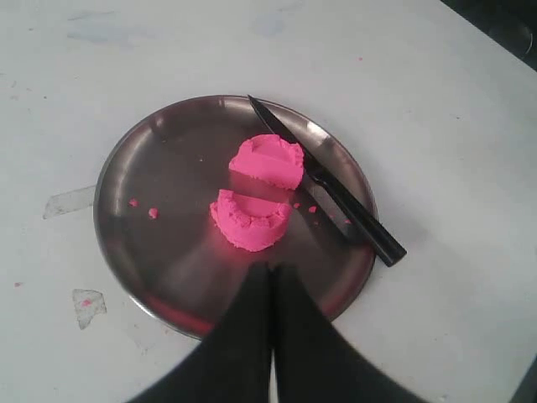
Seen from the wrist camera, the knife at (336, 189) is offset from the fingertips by 0.064 m to the right.
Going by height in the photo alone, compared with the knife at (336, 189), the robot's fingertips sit lower.
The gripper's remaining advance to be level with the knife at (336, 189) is 0.272 m.
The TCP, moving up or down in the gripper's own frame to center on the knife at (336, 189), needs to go 0.074 m down.
